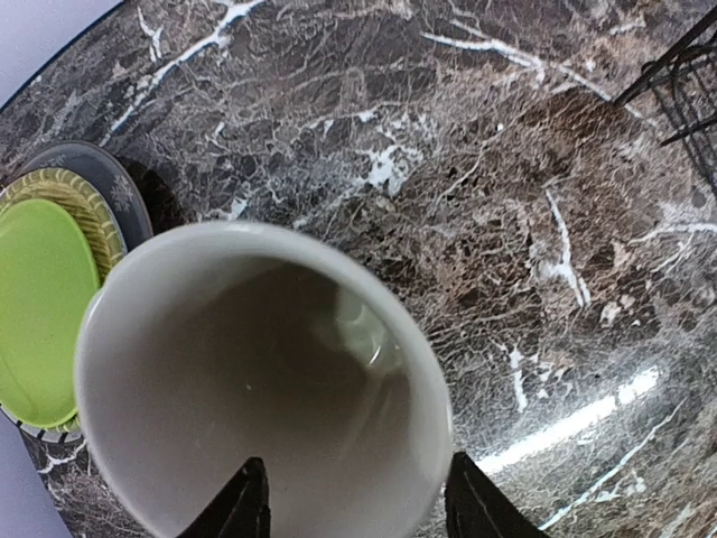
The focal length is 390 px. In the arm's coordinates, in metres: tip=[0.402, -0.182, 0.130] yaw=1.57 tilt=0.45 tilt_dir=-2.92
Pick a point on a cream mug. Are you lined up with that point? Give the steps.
Cream mug: pixel (207, 364)
Going straight down, the gripper lands at: (377, 382)
Gap right in the picture ≈ -0.059 m
Gap up in the picture ≈ 0.021 m
Picture right, in the arm's axes = (cos(yaw), sin(yaw)) = (cos(1.57), sin(1.57)) = (0.001, 1.000)
Picture up, in the arm's axes = (-sin(yaw), cos(yaw)) = (-1.000, 0.001)
Move = gap right · picture right + gap up · picture up = -0.059 · (0.001, 1.000) + 0.021 · (-1.000, 0.001) = (-0.021, -0.059) m
Target = tip + move = (0.402, -0.182) + (-0.021, -0.059) = (0.381, -0.241) m
Length of the move = √((-0.021)² + (-0.059)²) = 0.063 m
Lined up (within 0.02 m)? 0.063 ≥ 0.02, so no
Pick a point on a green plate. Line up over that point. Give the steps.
Green plate: pixel (48, 269)
Going straight down, the gripper lands at: (377, 382)
Gap right in the picture ≈ -0.202 m
Gap up in the picture ≈ 0.060 m
Picture right, in the arm's axes = (cos(yaw), sin(yaw)) = (cos(1.57), sin(1.57)) = (0.001, 1.000)
Picture up, in the arm's axes = (-sin(yaw), cos(yaw)) = (-1.000, 0.001)
Move = gap right · picture right + gap up · picture up = -0.202 · (0.001, 1.000) + 0.060 · (-1.000, 0.001) = (-0.060, -0.202) m
Target = tip + move = (0.402, -0.182) + (-0.060, -0.202) = (0.342, -0.384) m
Length of the move = √((-0.060)² + (-0.202)²) = 0.211 m
Lined up before the move (within 0.02 m)? 0.211 ≥ 0.02, so no
